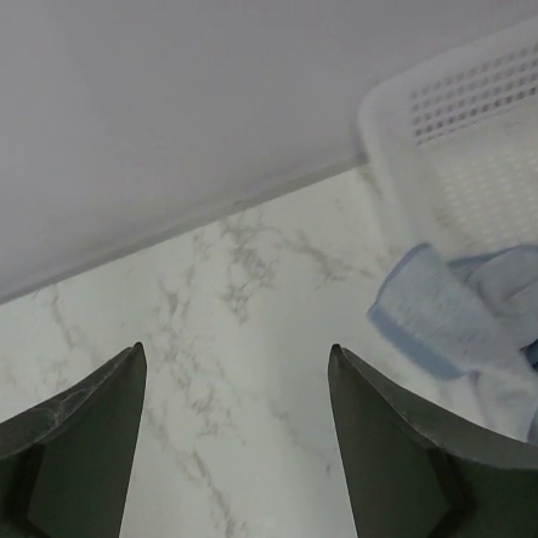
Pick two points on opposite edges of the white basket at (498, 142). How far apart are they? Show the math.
True size ~ 18.1 cm
Opposite edges: (493, 35), (507, 245)
Size in the image = sqrt((507 - 493)**2 + (245 - 35)**2) = 210 px
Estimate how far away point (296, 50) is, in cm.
40.3
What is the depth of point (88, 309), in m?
0.60
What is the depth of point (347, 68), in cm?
43.0
